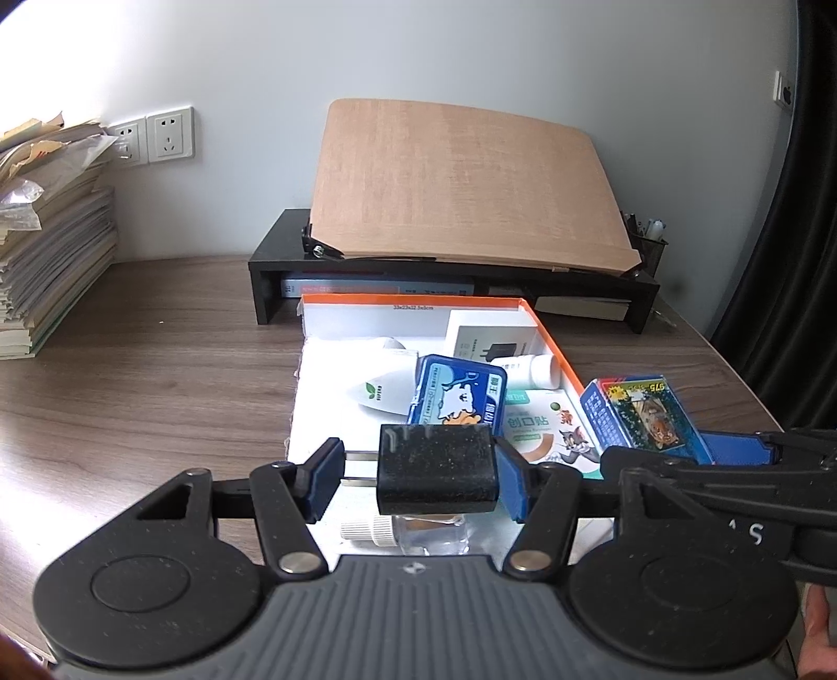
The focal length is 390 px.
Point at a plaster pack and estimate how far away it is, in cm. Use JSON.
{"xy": [550, 437], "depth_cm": 26.6}
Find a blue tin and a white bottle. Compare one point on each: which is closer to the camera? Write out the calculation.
Blue tin: pixel (458, 398), depth ~ 24.9 cm
White bottle: pixel (529, 369), depth ~ 31.2 cm
Depths: 24.9 < 31.2
Closer to the camera: blue tin
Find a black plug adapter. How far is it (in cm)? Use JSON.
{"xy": [437, 475], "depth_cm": 13.0}
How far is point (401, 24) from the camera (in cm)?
39.4
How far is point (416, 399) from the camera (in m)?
0.250
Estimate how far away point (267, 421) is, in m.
0.299
